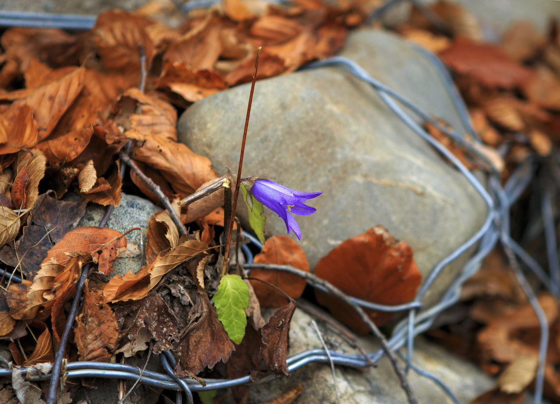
I'm curious how wide the small gray stone at (349, 152) is.
[a] 28.5 cm
[b] 18.5 cm
b
Not the length, the width: how wide is the orange leaf at (369, 275)?
[a] 2.4 cm
[b] 11.4 cm
[c] 5.2 cm
c
What is the distance between the orange leaf at (369, 275) and the small gray stone at (349, 152), measured point to point?
[a] 15.6 cm
[b] 31.2 cm
[c] 7.8 cm
c
